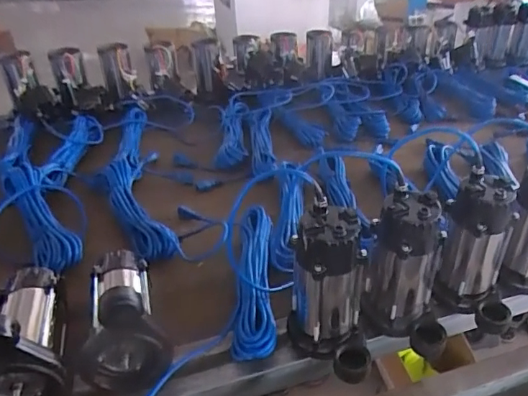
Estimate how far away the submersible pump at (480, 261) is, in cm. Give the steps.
Edge pixels: (482, 167), (475, 327)
Physical size: about 26.2 cm
Apparent size = sqrt((482 - 475)^2 + (327 - 167)^2) = 160 px
Focal length: about 490 px
Depth = focal length * physical size / apparent size = 490 * 26.2 / 160 = 80.2 cm
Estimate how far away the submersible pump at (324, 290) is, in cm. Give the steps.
Edge pixels: (333, 205), (340, 379)
Physical size: about 26.0 cm
Apparent size = sqrt((340 - 333)^2 + (379 - 205)^2) = 174 px
Depth = focal length * physical size / apparent size = 490 * 26.0 / 174 = 73.2 cm
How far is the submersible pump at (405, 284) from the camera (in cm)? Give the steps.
Edge pixels: (407, 185), (412, 349)
Physical size: about 25.2 cm
Apparent size = sqrt((412 - 407)^2 + (349 - 185)^2) = 164 px
Depth = focal length * physical size / apparent size = 490 * 25.2 / 164 = 75.3 cm
